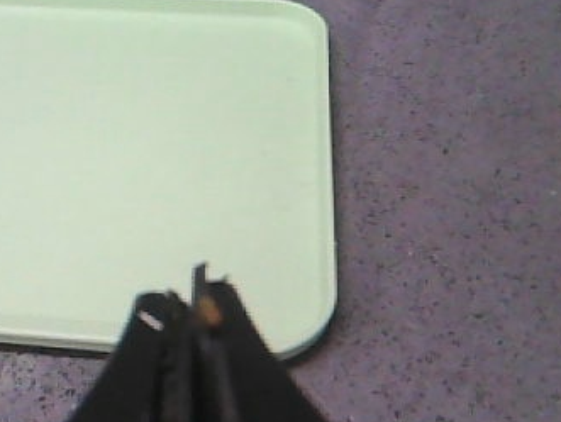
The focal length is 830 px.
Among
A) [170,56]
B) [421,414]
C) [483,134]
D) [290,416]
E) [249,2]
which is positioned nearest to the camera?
[290,416]

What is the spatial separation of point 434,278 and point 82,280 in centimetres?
14.9

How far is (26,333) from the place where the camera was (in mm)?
316

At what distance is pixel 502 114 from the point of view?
457 mm

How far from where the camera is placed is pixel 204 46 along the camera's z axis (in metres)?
0.485

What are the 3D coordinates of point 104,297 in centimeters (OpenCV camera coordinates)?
(-7.3, 3.6, 34.6)

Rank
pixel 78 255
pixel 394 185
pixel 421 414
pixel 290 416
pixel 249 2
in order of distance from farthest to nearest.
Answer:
pixel 249 2 > pixel 394 185 > pixel 78 255 > pixel 421 414 > pixel 290 416

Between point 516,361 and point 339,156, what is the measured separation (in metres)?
0.131

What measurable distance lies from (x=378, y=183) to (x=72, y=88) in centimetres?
17.3

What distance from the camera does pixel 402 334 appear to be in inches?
13.65

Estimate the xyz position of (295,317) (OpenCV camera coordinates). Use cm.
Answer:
(0.6, 4.2, 34.4)

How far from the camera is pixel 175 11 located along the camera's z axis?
1.666ft

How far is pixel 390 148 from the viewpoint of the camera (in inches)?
16.98

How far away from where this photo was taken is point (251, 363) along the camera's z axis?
0.093 metres

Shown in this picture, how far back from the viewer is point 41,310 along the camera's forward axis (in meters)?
0.338

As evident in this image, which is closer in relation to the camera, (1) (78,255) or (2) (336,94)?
(1) (78,255)

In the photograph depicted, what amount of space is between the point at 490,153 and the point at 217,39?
0.550 ft

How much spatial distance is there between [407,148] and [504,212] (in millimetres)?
58

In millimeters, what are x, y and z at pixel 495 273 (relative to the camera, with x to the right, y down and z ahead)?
(90, 25, 374)

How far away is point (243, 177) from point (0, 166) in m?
0.119

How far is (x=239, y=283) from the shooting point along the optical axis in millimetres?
356

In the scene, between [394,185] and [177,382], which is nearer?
[177,382]
